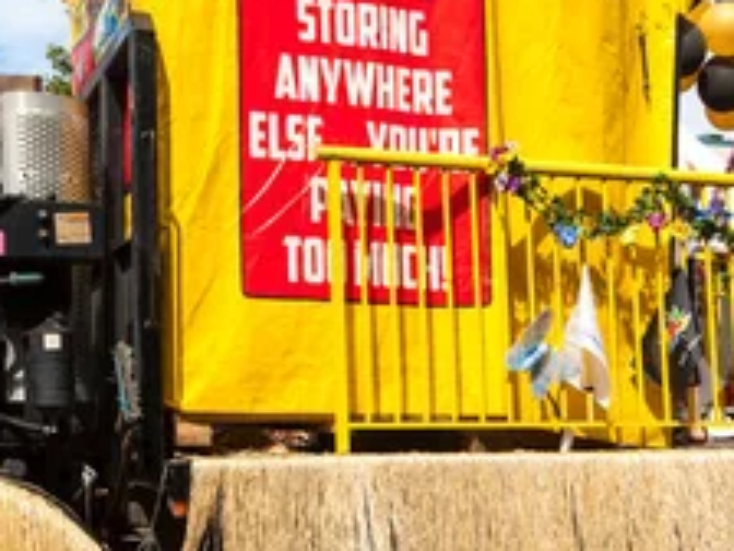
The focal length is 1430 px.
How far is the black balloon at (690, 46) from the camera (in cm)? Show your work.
Opposite edges: (691, 19), (689, 82)
Real size ~ 30.1 cm
Size in pixels = sqrt((691 - 689)**2 + (82 - 19)**2) = 63 px
Depth = focal length * real size / size in pixels = 1430 * 30.1 / 63 = 683.2 cm
